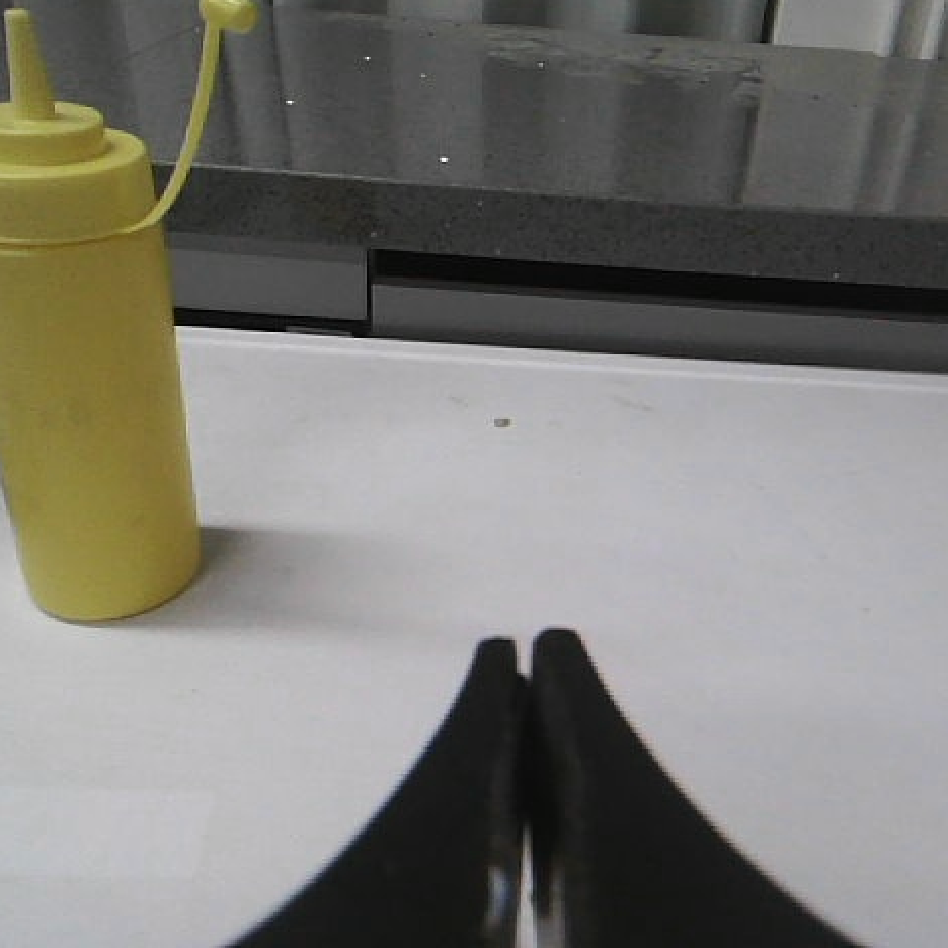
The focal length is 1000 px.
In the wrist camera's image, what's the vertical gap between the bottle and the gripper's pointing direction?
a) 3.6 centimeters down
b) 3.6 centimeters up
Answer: b)
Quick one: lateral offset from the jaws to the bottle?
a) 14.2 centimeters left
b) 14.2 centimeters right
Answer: a)
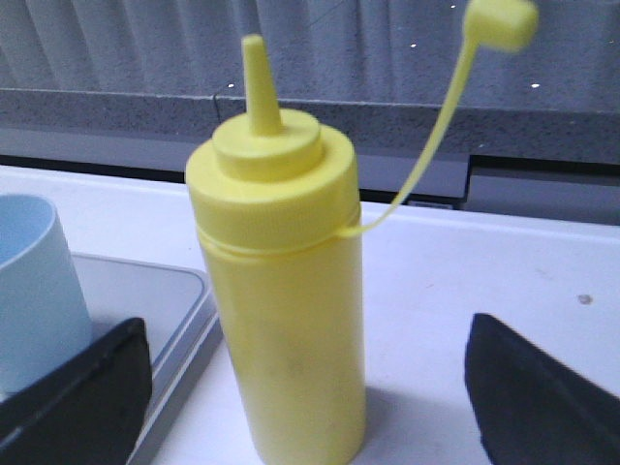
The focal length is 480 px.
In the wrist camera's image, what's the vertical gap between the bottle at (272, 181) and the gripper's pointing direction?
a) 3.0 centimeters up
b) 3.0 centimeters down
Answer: a)
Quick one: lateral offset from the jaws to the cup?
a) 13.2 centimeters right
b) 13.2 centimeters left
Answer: b)
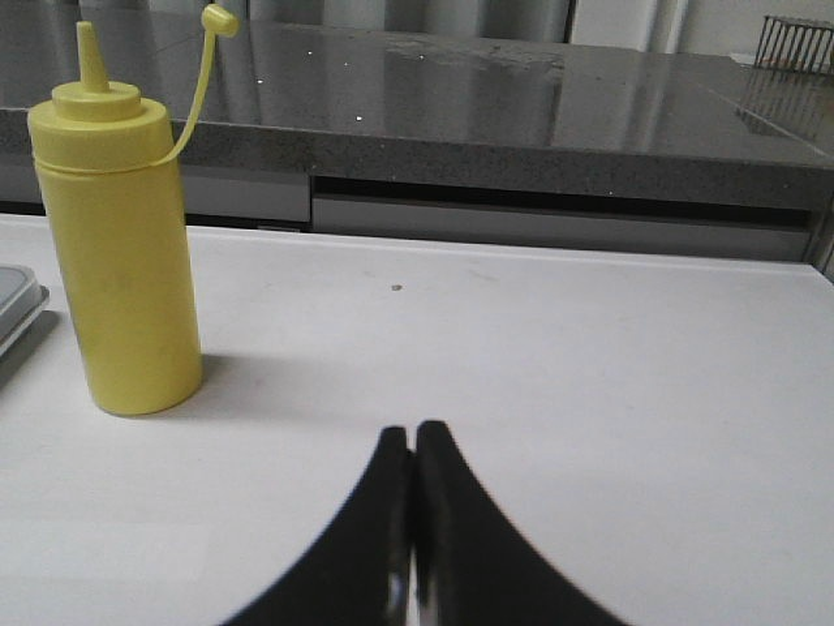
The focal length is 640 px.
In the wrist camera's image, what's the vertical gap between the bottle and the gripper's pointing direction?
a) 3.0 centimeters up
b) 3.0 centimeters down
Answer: a)
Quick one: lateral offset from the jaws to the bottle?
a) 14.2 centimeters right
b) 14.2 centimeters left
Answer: b)
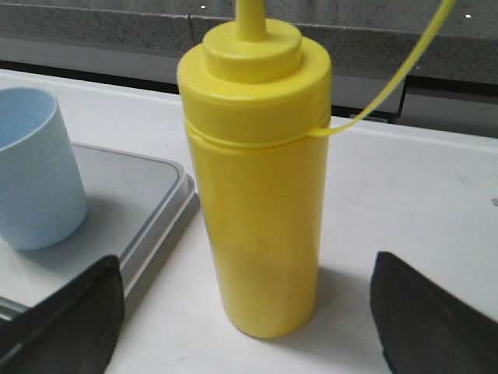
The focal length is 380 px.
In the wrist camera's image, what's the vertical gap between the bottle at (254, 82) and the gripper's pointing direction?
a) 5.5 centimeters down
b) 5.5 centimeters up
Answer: b)
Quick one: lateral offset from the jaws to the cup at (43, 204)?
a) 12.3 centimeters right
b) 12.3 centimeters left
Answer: b)
